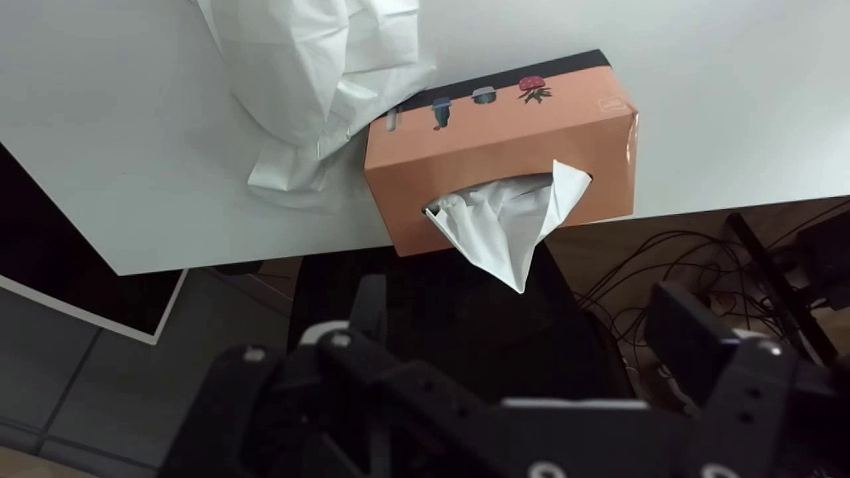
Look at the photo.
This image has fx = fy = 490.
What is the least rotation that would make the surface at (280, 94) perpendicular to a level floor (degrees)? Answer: About 60°
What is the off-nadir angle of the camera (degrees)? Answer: About 44°
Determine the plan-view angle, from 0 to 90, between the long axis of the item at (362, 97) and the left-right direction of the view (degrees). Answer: About 38°
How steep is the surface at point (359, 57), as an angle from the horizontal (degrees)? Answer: About 14°
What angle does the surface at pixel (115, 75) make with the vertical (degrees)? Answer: About 90°
